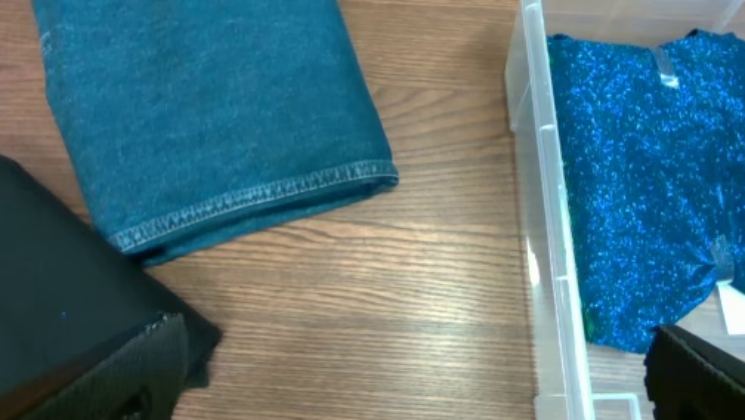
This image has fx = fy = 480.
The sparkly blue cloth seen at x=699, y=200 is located 12 inches from the end effector's fingertips.
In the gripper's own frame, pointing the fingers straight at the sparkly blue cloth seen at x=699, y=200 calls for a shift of 8 inches right and 4 inches down.
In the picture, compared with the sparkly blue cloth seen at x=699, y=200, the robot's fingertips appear lower.
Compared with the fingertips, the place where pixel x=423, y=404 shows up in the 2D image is lower.
